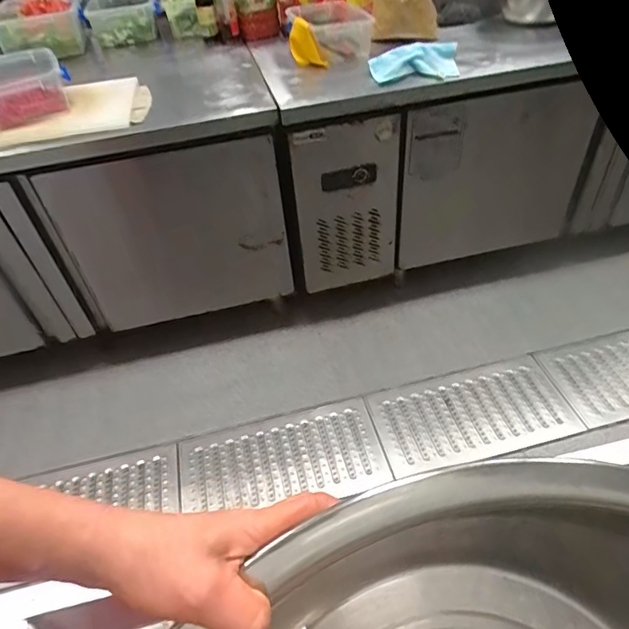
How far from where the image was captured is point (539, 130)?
4.764 ft

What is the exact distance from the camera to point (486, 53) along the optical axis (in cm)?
139.4

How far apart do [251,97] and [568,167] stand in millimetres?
1048

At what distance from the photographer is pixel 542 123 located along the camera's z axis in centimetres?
143.8

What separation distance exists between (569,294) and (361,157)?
3.000ft

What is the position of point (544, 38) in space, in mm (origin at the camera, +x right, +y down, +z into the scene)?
(714, -855, 1466)

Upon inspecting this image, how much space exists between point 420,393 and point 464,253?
22.74 inches

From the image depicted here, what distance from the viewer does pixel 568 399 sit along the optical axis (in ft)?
4.806

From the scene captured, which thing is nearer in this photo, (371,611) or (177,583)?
(177,583)

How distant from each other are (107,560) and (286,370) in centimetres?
148.6

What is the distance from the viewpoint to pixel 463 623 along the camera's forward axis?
0.405 meters

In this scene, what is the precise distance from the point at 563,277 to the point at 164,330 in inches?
57.79

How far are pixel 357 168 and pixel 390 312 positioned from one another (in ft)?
2.085

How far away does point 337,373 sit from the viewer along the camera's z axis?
1711 millimetres

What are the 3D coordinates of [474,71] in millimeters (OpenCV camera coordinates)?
(442, -671, 1306)

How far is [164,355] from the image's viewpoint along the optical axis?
1.814 metres

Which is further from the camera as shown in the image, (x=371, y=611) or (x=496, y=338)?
(x=496, y=338)

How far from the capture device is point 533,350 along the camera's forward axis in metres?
1.661

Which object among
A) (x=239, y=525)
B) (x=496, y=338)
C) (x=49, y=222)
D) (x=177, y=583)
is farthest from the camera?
(x=496, y=338)

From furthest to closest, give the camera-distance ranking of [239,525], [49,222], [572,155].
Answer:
1. [572,155]
2. [49,222]
3. [239,525]

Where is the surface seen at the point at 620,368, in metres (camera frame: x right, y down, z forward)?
(0.996, 0.175, 1.539)

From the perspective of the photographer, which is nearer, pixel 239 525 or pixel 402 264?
pixel 239 525

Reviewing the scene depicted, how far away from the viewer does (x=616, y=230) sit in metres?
1.626
